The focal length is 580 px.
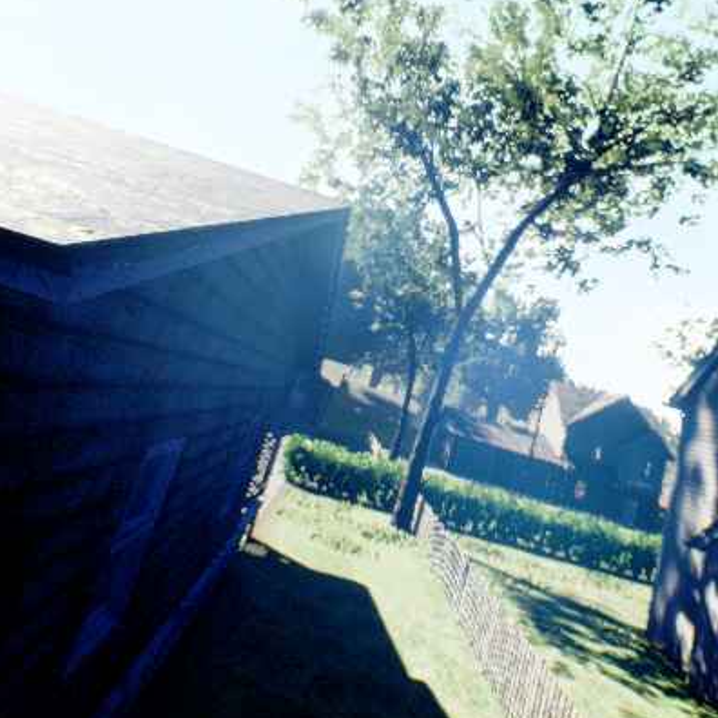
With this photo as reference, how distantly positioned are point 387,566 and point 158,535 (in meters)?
12.6

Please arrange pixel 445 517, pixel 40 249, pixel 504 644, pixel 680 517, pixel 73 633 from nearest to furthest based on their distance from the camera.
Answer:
pixel 40 249
pixel 73 633
pixel 504 644
pixel 680 517
pixel 445 517

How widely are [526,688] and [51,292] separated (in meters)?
10.3

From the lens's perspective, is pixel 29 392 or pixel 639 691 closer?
pixel 29 392

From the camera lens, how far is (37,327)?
2616 millimetres

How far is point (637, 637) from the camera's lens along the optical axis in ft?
55.7

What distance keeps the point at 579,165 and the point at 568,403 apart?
40283mm

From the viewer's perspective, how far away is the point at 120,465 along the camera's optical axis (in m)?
4.20

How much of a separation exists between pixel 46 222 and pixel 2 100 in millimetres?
6355

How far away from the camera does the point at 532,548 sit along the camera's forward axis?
26.9 m

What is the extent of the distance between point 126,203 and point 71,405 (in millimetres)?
1422

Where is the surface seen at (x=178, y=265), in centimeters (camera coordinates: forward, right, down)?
(229, -68, -37)

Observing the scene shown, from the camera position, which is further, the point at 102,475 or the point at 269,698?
the point at 269,698

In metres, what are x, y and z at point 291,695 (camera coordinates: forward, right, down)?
(9.40, -0.89, 4.79)

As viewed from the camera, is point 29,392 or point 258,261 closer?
point 29,392

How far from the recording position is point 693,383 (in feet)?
55.9

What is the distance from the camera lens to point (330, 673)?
34.0 ft

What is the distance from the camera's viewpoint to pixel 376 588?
1534 cm

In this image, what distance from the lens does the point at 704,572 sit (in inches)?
573

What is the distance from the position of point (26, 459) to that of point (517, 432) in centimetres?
5711

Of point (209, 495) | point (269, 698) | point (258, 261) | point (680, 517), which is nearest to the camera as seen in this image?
point (258, 261)

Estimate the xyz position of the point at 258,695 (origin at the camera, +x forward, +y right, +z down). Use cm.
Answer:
(919, -133, 465)

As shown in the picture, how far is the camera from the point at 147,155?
5.04 meters
